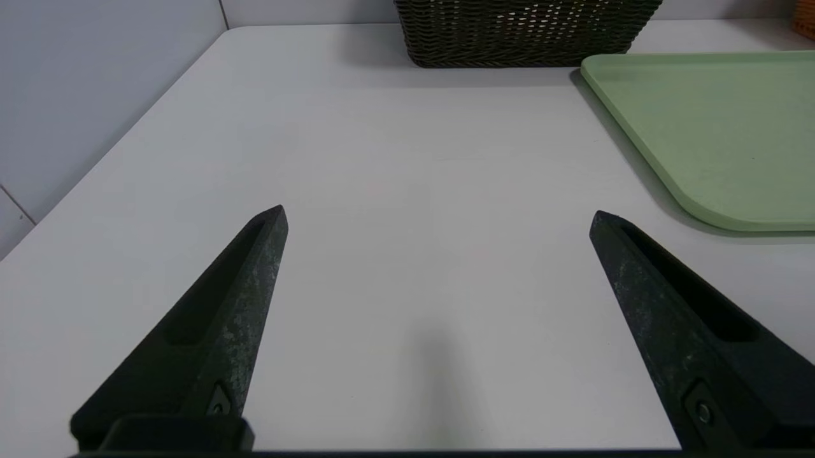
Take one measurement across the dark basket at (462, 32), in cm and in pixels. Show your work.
Actual size: about 24.1 cm
Edges: (403, 33), (637, 33)
Size in the image = 637 - 403 = 234 px
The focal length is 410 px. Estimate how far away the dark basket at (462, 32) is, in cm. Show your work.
Depth = focal length * actual size / size in the image = 410 * 24.1 / 234 = 42.2 cm
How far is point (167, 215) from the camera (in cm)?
27.5
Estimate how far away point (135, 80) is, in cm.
38.3
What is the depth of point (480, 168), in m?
0.307
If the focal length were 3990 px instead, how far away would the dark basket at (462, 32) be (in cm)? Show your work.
Depth = focal length * actual size / size in the image = 3990 * 24.1 / 234 = 410.9 cm
